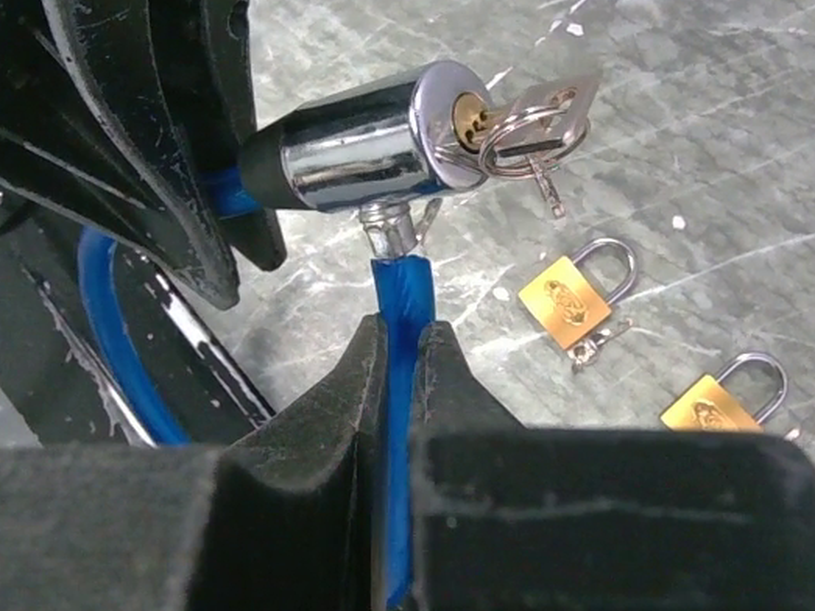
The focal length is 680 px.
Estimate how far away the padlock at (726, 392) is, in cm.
32.6
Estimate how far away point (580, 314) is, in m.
0.331
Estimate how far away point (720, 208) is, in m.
0.333
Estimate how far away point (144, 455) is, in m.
0.034
